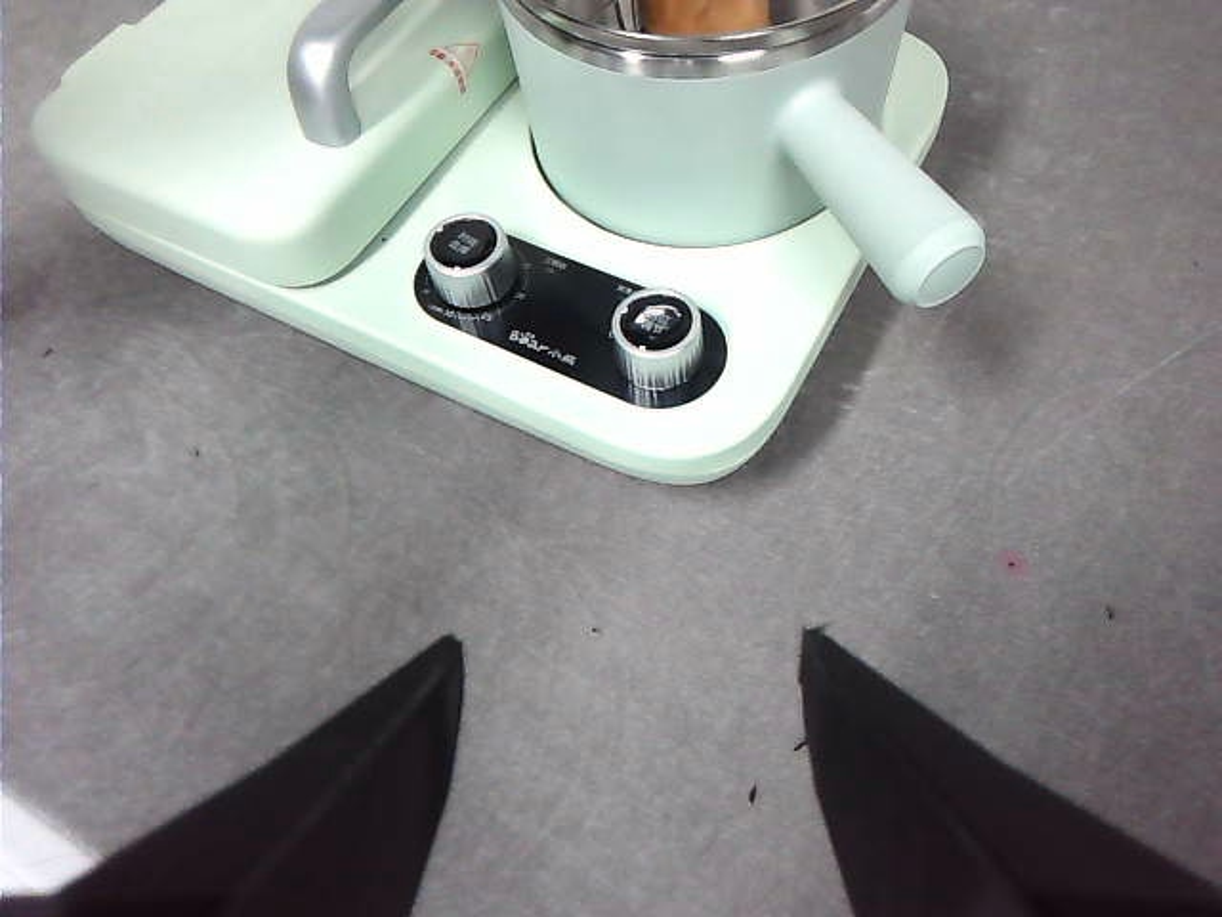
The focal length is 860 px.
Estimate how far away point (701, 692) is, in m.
0.317
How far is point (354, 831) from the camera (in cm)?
8.5
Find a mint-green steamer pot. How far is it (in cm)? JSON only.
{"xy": [701, 142], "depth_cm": 30.5}
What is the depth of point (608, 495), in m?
0.360
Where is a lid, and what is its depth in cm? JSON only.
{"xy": [172, 132], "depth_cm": 36.2}
